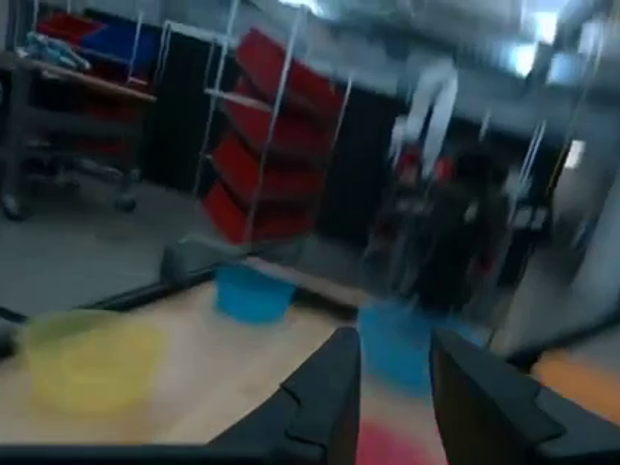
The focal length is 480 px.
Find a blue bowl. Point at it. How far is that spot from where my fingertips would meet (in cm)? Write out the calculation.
Where the fingertips would meet: pixel (399, 350), depth ≈ 11.0 cm
Blue bowl: pixel (253, 294), depth ≈ 69.0 cm
Forward = object depth - fingertip depth = 69.0 - 11.0 = 58.0 cm
Right of the fingertips ≈ -15.9 cm
Down from the fingertips ≈ 2.0 cm
Straight-line distance = √(forward² + right² + down²) = √(58.0² + (-15.9)² + 2.0²) = 60.2 cm
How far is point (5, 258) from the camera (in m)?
2.472
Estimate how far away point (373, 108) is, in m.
3.605
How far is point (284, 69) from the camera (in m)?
3.041
